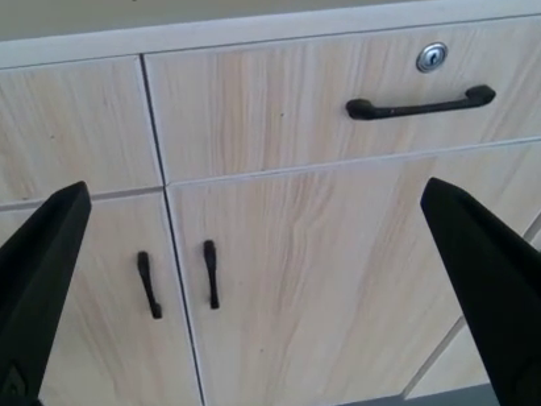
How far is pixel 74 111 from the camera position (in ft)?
1.000

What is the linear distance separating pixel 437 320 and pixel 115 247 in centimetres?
60.0

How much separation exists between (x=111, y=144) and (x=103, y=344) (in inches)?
15.94

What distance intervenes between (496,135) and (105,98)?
0.376 meters

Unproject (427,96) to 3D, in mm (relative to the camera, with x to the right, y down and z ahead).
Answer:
(135, -92, 391)

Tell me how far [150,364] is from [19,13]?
58.8 cm

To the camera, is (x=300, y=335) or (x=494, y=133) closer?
(x=494, y=133)

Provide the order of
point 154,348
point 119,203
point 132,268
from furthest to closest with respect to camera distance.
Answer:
point 154,348 → point 132,268 → point 119,203

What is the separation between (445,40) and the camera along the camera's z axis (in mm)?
352

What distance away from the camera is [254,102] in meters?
0.342

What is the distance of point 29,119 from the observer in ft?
0.985

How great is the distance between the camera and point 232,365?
773 millimetres

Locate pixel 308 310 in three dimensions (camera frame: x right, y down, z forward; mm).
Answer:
(57, 163, 659)

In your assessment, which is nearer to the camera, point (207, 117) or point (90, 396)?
point (207, 117)

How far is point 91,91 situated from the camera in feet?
0.972

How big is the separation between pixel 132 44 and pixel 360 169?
249 mm

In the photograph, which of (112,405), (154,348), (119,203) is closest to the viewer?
(119,203)

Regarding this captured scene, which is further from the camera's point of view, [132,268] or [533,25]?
[132,268]

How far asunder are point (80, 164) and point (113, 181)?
3.4 cm

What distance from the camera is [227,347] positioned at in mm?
709

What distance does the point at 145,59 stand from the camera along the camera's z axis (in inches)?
11.42

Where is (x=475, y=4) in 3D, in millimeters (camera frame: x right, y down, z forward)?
(150, -146, 333)

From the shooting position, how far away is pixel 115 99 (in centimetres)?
30.6
